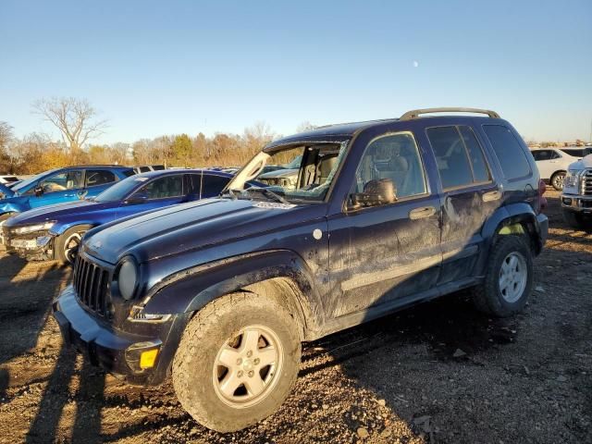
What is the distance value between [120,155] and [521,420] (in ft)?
201

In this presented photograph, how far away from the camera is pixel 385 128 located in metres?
3.65

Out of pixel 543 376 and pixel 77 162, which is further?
pixel 77 162

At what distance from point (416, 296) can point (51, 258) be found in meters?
6.11

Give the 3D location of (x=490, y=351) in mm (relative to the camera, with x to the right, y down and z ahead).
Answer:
(1717, 1146, 3766)

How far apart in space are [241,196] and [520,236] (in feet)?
9.76

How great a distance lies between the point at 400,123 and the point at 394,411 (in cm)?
234

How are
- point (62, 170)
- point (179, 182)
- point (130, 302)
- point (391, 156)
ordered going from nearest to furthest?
point (130, 302)
point (391, 156)
point (179, 182)
point (62, 170)

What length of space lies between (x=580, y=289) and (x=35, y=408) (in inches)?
231

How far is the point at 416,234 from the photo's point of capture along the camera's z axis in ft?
11.8

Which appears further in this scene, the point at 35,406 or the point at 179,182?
the point at 179,182

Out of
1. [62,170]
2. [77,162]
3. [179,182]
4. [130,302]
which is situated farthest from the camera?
[77,162]

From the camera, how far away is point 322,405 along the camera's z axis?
3.04 meters

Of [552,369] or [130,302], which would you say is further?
[552,369]

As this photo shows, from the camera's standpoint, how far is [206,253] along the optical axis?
2.70 meters

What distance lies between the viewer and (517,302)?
455 cm

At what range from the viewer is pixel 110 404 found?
3.13 m

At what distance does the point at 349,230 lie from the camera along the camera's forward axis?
320 cm

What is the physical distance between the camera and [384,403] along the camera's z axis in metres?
3.01

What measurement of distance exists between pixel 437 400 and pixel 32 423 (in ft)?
9.22

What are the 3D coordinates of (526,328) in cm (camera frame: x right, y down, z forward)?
(229, 106, 424)

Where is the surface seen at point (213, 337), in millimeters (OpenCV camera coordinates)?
(-502, 699, 2590)

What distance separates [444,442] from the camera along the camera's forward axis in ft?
8.41
